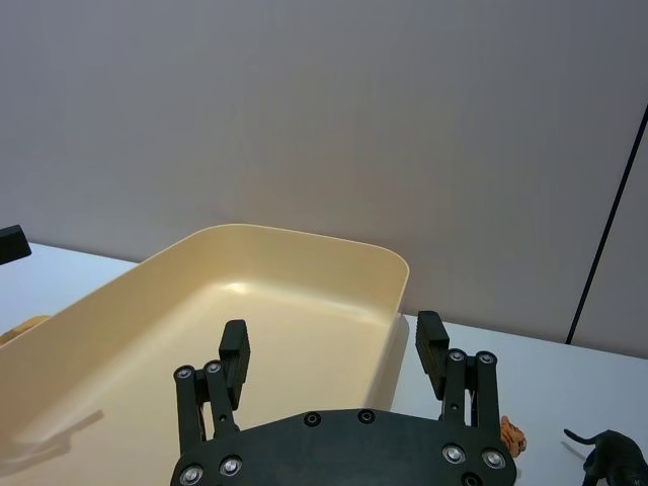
1. distance from camera to point (37, 266)?
[A] 16.4 cm [B] 29.7 cm [C] 53.7 cm
[C]
2. Is the tub located at (304, 273) nearer than 22 cm to the camera or not?
[A] No [B] Yes
[A]
3. what depth is point (228, 136) at
[A] 43.1 cm [B] 180.3 cm [C] 69.5 cm [D] 111.9 cm
[A]
4. What is the depth value of point (48, 128)?
[A] 50.5 cm [B] 33.4 cm [C] 115.2 cm [D] 76.2 cm
[A]
